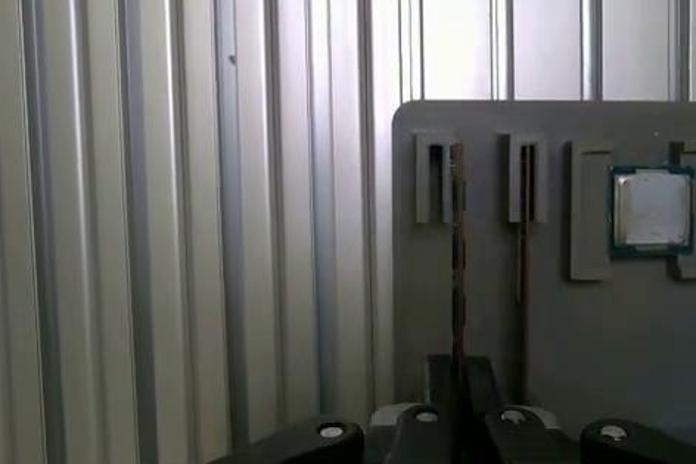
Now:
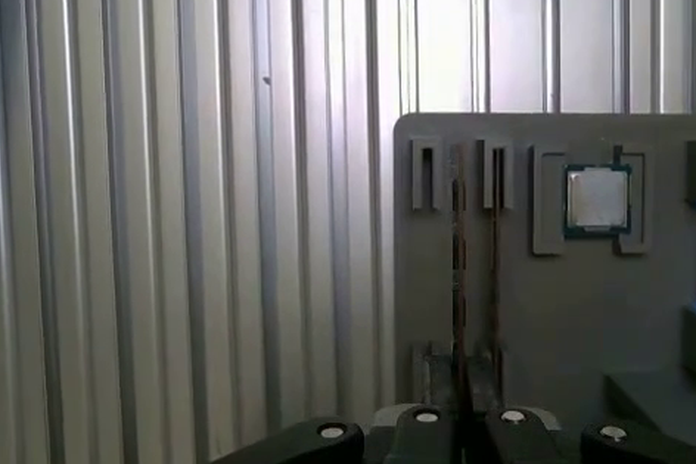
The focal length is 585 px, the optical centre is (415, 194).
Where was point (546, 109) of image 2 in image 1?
[584, 97]
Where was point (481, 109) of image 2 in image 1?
[502, 96]
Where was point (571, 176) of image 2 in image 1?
[619, 180]
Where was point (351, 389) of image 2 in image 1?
hidden
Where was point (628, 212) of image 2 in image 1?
[691, 227]
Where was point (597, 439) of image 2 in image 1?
on the gripper
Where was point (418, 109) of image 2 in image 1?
[423, 96]
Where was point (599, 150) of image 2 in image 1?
[653, 148]
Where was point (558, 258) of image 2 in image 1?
[601, 285]
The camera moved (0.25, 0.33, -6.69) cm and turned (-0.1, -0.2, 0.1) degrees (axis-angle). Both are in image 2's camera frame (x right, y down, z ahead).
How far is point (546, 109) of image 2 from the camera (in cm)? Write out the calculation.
Match in image 1: (584, 97)
Lens distortion: small
Corrected for the turn = (584, 97) rotated by (0.1, 0.2, -0.1) degrees = (586, 96)
Shift in x = 586 - 546 = 40 px
Pixels from centre = 586 - 415 = 171 px
Depth = (focal length * move right - pixels from centre * move ahead) / shift = (585 * 0.25 - 171 * (-6.69)) / 40 = (146.25 - (-1143.99)) / 40 = 1290.24 / 40 = 32.3 cm
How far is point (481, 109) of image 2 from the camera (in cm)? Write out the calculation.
Match in image 1: (502, 96)
Lens distortion: small
Corrected for the turn = (502, 96) rotated by (0.1, 0.2, -0.1) degrees = (504, 95)
Shift in x = 504 - 481 = 23 px
Pixels from centre = 504 - 415 = 89 px
Depth = (focal length * move right - pixels from centre * move ahead) / shift = (585 * 0.25 - 89 * (-6.69)) / 23 = (146.25 - (-595.41)) / 23 = 741.66 / 23 = 32.2 cm
